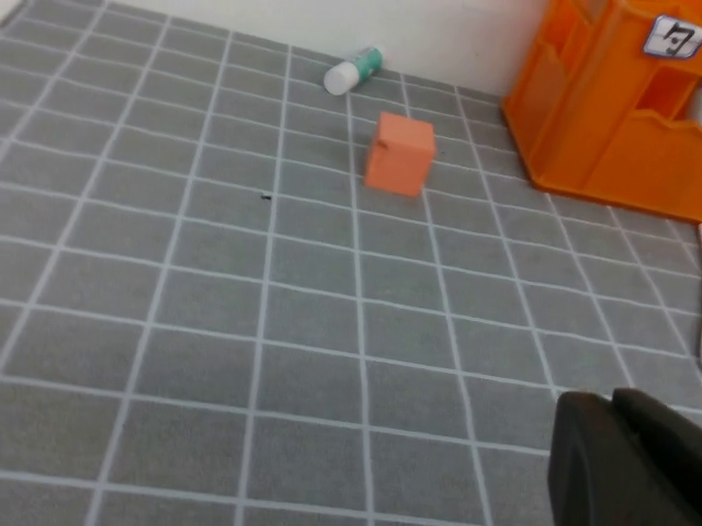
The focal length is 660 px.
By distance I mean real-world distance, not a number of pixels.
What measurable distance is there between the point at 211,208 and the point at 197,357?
0.372 feet

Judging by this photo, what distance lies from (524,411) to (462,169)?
0.22 m

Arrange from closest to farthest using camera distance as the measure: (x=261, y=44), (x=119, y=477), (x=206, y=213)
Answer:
(x=119, y=477) < (x=206, y=213) < (x=261, y=44)

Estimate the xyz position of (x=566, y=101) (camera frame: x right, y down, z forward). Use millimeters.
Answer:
(151, -118, 460)

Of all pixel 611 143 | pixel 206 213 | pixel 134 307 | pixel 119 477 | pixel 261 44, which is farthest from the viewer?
pixel 261 44

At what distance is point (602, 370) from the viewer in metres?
0.36

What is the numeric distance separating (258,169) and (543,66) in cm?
24.6

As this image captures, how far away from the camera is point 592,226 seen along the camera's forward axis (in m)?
0.47

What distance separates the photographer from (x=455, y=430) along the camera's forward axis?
0.991ft

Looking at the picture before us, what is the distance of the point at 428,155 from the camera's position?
0.42 metres

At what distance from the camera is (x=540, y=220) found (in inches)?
18.15

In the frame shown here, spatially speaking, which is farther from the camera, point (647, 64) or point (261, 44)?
point (261, 44)

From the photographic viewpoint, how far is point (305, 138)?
1.529 ft

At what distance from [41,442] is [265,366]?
0.10 metres

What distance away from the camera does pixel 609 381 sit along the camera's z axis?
0.35 meters

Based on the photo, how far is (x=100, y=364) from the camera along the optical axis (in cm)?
28.0

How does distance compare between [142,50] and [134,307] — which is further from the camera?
[142,50]

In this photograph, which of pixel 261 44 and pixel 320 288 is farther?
pixel 261 44

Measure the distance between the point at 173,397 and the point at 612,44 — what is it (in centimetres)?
33.4

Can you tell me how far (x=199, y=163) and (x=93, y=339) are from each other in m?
0.16

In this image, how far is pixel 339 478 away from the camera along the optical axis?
0.27 meters

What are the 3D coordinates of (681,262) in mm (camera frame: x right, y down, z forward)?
(233, -7, 466)

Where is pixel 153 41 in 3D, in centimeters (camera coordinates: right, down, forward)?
(-15.1, -18.1, 52.0)
